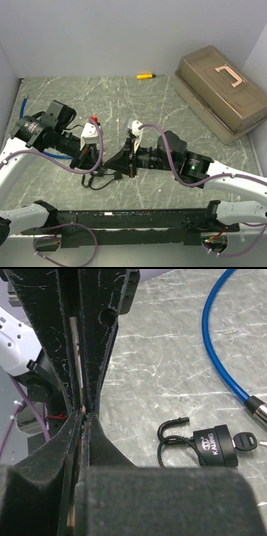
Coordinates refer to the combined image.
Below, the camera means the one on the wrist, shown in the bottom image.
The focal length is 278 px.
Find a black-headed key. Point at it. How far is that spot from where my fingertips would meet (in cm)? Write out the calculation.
Where the fingertips would meet: at (84, 419), depth: about 14.9 cm
Black-headed key: at (243, 439), depth: about 37.7 cm
Forward = object depth - fingertip depth = 37.7 - 14.9 = 22.8 cm
Right of the fingertips: about 20.9 cm
Down from the fingertips: about 5.7 cm
Straight-line distance = sqrt(forward^2 + right^2 + down^2) = sqrt(22.8^2 + 20.9^2 + 5.7^2) = 31.5 cm
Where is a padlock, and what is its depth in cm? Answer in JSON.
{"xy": [214, 447], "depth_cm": 37.5}
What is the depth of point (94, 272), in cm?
10.4
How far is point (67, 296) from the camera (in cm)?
11.7
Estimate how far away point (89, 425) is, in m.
0.120
